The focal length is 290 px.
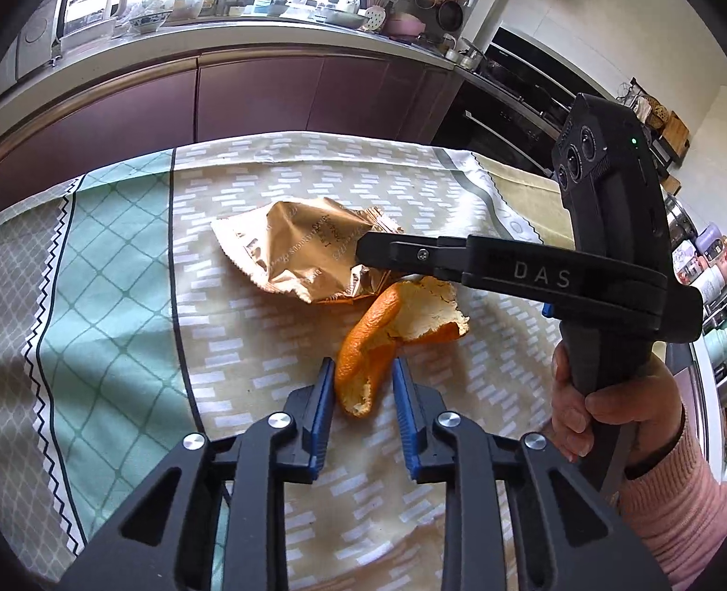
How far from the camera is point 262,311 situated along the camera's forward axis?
0.443ft

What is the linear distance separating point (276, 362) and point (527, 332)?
0.178m

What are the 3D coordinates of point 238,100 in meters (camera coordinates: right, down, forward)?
(-0.248, -0.384, 0.430)

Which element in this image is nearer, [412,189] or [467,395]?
[467,395]

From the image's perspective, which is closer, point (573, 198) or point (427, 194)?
point (573, 198)

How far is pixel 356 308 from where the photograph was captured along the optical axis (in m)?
0.154

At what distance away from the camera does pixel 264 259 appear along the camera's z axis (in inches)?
5.26

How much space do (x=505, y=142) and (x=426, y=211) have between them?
57.51 inches

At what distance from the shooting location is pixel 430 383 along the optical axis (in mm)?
142

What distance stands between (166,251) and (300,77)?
2.013 ft

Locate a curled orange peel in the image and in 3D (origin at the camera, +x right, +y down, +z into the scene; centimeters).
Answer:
(389, 328), at (1.3, 1.6, 13.9)

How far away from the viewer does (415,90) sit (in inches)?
40.56

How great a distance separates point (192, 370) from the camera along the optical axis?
0.106 metres

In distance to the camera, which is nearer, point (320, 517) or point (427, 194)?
point (320, 517)

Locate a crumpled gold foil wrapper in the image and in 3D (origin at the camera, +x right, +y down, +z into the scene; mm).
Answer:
[296, 254], at (-33, -21, 140)

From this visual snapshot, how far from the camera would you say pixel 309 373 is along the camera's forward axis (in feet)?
0.414

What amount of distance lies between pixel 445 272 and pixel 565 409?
0.329 feet

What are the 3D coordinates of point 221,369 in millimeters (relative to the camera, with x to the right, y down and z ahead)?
(-62, 32, 112)

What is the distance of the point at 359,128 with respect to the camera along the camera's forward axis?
0.910m
